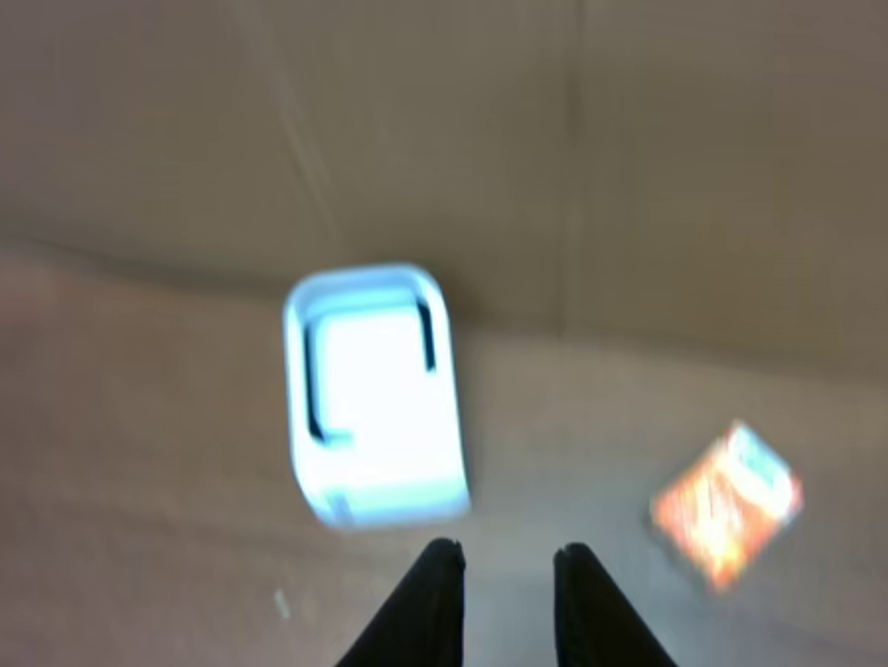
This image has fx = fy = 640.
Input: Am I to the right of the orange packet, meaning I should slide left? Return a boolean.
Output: False
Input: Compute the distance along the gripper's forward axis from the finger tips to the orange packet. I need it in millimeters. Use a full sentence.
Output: The forward distance from the fingertips along the approach axis to the orange packet is 228 millimeters.
